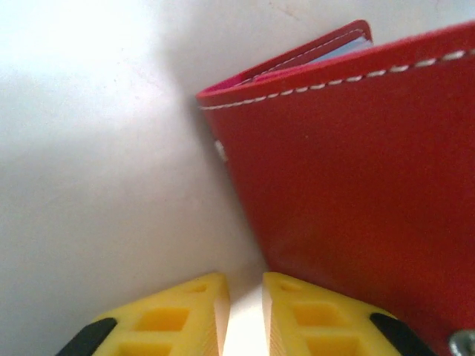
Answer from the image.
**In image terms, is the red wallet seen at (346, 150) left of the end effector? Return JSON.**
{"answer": false}

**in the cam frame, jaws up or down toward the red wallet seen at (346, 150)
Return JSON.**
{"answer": "up"}

